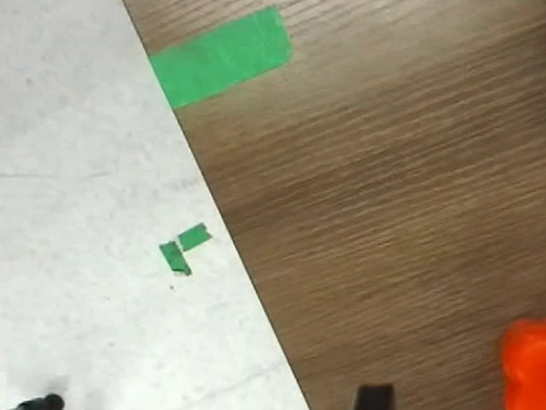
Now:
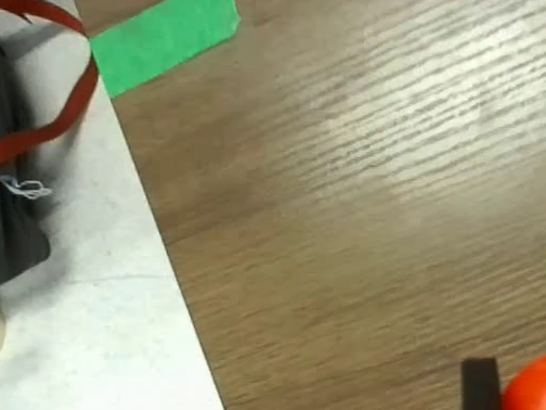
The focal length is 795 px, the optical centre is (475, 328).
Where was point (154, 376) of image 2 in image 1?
[44, 278]
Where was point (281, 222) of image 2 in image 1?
[335, 220]
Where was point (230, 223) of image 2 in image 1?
[290, 221]
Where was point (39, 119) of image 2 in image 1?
out of view
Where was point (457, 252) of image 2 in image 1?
[480, 243]
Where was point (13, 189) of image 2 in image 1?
out of view
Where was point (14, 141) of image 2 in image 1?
out of view
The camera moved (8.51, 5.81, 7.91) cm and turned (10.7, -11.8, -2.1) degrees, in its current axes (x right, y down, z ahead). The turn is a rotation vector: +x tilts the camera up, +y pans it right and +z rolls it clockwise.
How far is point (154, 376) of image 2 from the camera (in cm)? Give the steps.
Match in image 1: (44, 278)
Lens distortion: small
With the camera's turn undone = (44, 278) rotated by (-10.7, 11.8, 2.1) degrees = (235, 414)
Parallax in x = 235 - 154 = 81 px
Pixels from centre = 235 - 475 = -240 px
Depth = (focal length * move right - pixels from centre * move ahead) / parallax = (795 * 8.51 - (-240) * 7.91) / 81 = (6765.45 - (-1898.4)) / 81 = 8663.85 / 81 = 107.0 cm
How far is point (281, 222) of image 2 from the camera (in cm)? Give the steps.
Match in image 1: (335, 220)
Lens distortion: small
With the camera's turn undone = (335, 220) rotated by (-10.7, 11.8, 2.1) degrees = (502, 368)
Parallax in x = 502 - 281 = 221 px
Pixels from centre = 502 - 475 = 27 px
Depth = (focal length * move right - pixels from centre * move ahead) / parallax = (795 * 8.51 - 27 * 7.91) / 221 = (6765.45 - 213.57) / 221 = 6551.88 / 221 = 29.6 cm
